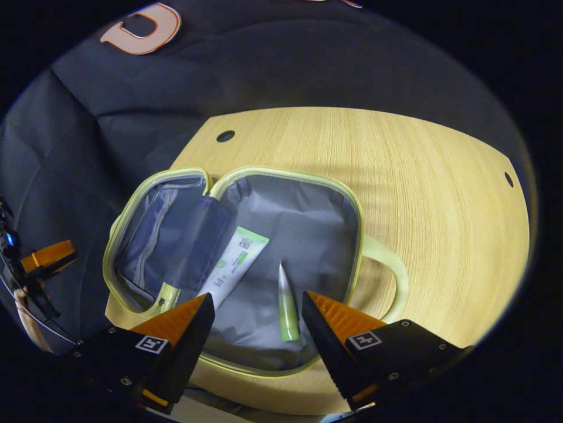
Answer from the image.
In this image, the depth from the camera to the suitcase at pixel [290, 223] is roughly 27.8 cm.
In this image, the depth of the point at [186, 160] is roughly 46.1 cm.
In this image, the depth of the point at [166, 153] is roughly 56.6 cm.
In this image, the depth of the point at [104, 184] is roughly 43.4 cm.
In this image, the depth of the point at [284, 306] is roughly 21.3 cm.
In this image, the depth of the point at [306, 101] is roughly 41.3 cm.
